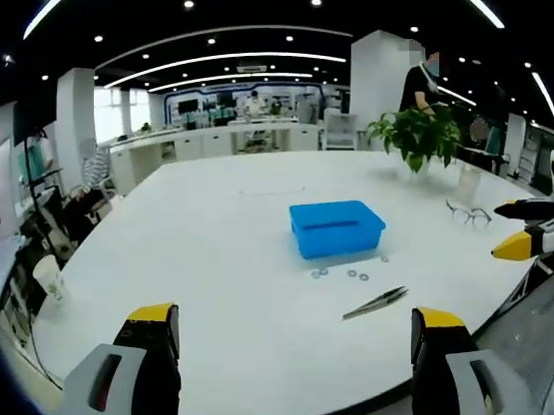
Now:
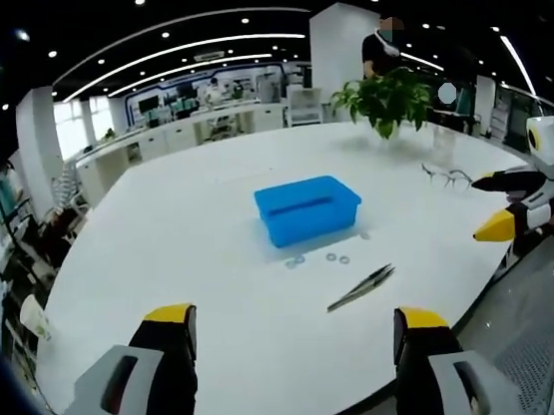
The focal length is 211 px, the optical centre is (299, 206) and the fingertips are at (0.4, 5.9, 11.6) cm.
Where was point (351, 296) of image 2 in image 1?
[365, 309]
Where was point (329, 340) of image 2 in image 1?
[340, 345]
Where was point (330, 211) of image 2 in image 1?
[356, 233]
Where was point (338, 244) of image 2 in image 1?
[360, 263]
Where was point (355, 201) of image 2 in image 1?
[380, 226]
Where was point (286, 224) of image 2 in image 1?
[316, 240]
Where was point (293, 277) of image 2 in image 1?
[315, 287]
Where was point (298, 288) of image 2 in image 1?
[319, 297]
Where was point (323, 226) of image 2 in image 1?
[348, 246]
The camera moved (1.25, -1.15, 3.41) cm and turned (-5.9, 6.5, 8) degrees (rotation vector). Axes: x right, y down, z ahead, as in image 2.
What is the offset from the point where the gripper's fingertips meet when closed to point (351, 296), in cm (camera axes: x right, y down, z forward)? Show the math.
Same point in image 1: (365, 309)
Lens distortion: too large to triangulate
Estimated depth ≈ 25.3 cm
Right of the camera ≈ 6.9 cm
Down from the camera ≈ 11.8 cm
Offset = (right, down, depth) − fingertips = (6.9, 11.8, 25.3) − (0.4, 5.9, 11.6) = (6.5, 5.9, 13.7) cm
If I closed now, would that point be between the fingertips? no
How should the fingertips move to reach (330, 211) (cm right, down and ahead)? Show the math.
Same point in image 1: (356, 233)
Lens distortion: small
Corrected for the turn = (356, 233) rotated by (5.9, -6.5, -8) degrees = (332, 205)
Disparity in y = 205 − 211 = -6 px, too small to triangulate
Estimated depth ≈ 34.4 cm
Right of the camera ≈ 5.2 cm
Down from the camera ≈ 0.9 cm
Offset = (right, down, depth) − fingertips = (5.2, 0.9, 34.4) − (0.4, 5.9, 11.6) = (4.8, -5.0, 22.8) cm
If I closed now, would that point be between the fingertips? no
